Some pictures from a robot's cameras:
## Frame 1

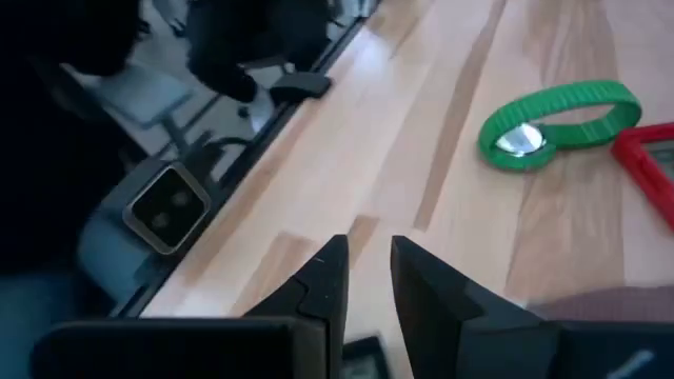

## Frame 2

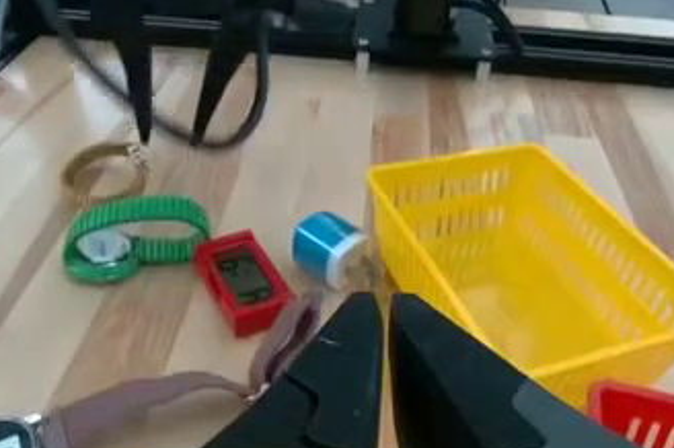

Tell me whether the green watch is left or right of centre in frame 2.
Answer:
left
